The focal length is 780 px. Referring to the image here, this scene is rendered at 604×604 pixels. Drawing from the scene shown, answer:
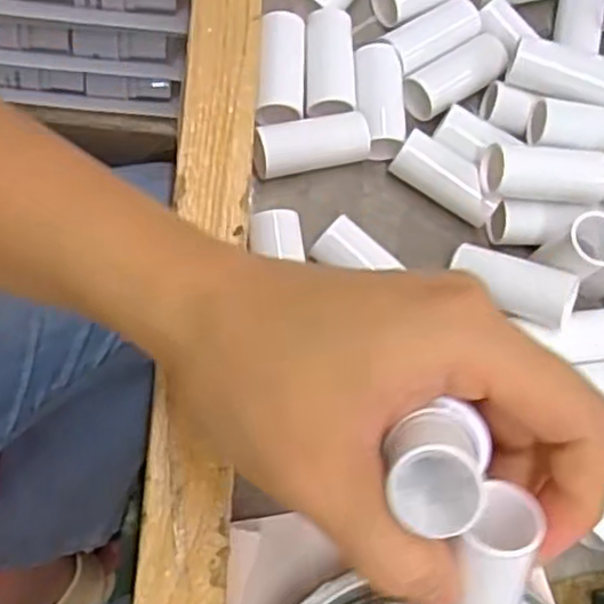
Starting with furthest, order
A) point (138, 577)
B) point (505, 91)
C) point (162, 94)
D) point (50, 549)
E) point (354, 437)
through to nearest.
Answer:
1. point (50, 549)
2. point (162, 94)
3. point (505, 91)
4. point (138, 577)
5. point (354, 437)

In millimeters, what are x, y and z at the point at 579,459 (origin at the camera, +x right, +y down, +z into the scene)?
(67, 38, 195)

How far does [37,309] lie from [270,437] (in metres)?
0.29

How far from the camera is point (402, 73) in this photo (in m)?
0.33

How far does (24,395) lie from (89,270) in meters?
0.26

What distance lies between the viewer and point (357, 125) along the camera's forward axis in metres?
0.31

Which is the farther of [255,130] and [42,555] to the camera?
[42,555]

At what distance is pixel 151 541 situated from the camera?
253 mm

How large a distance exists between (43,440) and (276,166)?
14.55 inches

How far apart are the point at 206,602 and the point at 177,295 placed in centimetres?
10.4

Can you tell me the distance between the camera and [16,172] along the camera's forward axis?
0.748ft

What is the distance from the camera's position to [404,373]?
191 mm

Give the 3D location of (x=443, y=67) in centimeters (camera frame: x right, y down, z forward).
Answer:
(6.1, -10.1, 33.3)

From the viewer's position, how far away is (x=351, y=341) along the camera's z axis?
0.632 feet

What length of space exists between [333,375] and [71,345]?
307 mm

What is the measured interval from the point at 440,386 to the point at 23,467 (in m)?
0.49

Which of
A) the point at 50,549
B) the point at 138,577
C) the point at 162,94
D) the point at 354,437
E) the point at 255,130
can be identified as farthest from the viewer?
the point at 50,549

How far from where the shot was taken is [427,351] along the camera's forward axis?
0.630ft

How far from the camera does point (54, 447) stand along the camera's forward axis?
1.933 feet

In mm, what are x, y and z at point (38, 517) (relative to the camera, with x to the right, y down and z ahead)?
(-208, 169, 622)

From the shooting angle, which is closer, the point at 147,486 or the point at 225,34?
the point at 147,486

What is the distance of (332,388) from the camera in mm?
188

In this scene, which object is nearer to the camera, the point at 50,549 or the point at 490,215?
the point at 490,215
